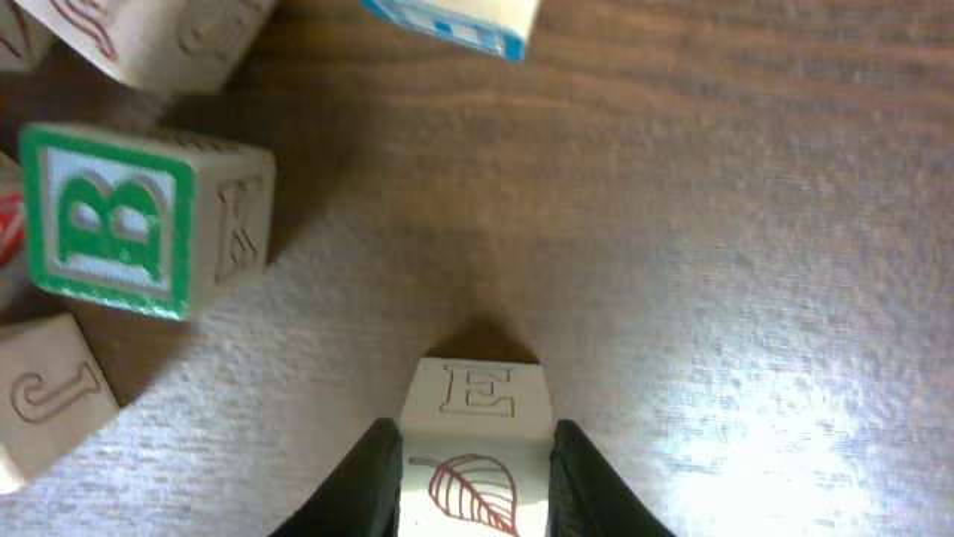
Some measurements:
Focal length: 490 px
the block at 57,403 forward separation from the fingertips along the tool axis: 17 millimeters
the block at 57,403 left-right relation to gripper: left
